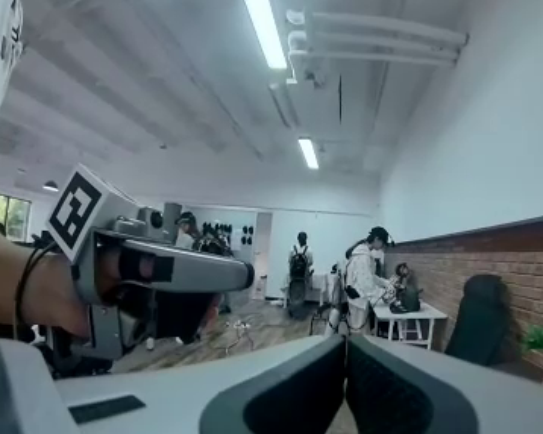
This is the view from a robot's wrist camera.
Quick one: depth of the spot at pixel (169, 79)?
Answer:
3.27 metres.
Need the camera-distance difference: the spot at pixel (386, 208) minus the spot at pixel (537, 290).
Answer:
3.51 metres.
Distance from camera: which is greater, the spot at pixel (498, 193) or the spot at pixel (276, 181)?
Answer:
The spot at pixel (276, 181).
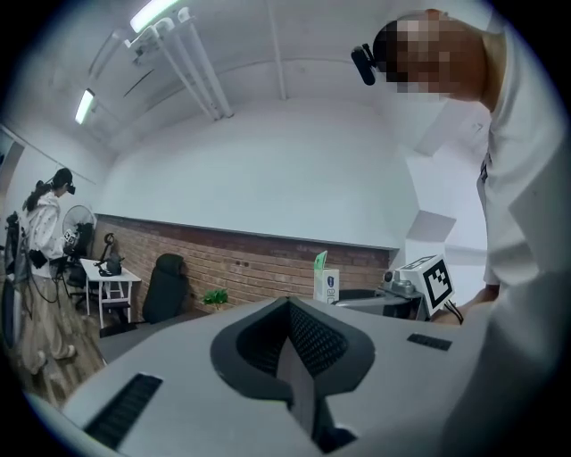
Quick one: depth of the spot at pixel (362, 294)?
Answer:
0.20 metres.
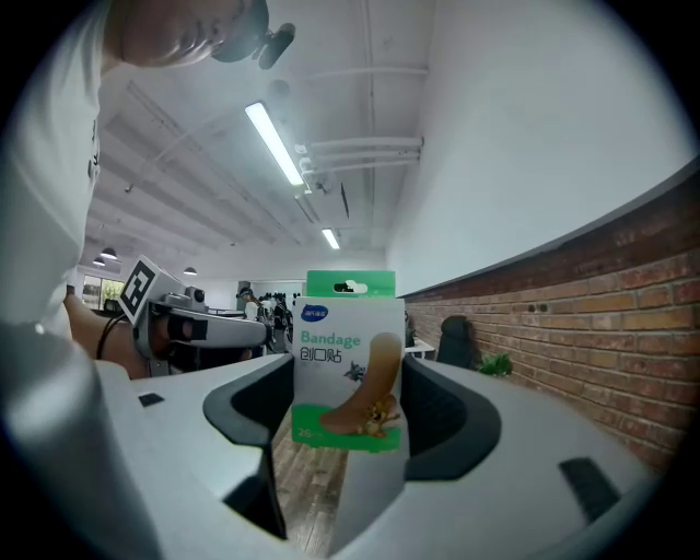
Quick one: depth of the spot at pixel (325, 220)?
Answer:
3.19 metres.
